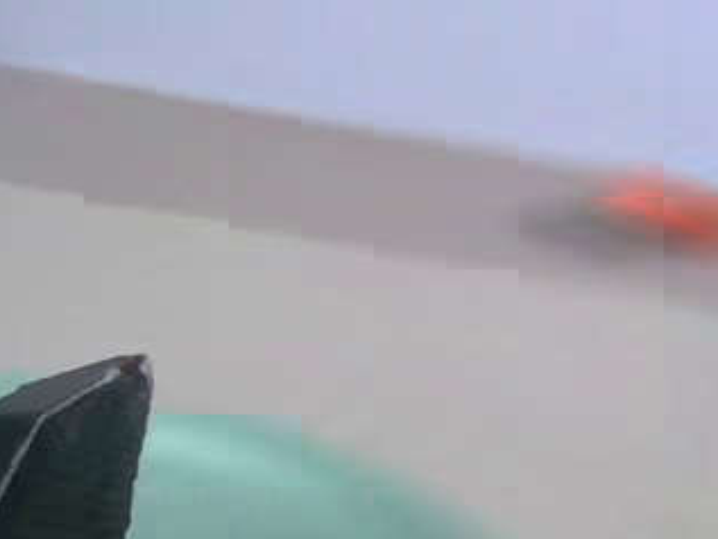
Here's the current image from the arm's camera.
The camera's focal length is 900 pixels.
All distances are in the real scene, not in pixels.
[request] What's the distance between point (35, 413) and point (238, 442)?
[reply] 193 millimeters.
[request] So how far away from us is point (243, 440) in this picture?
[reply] 266 millimeters.
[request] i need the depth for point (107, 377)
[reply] 92 millimeters.
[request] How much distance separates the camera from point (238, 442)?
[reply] 264 millimeters.
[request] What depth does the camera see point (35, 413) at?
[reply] 76 millimeters.
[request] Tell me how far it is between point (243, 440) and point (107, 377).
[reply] 178 millimeters.
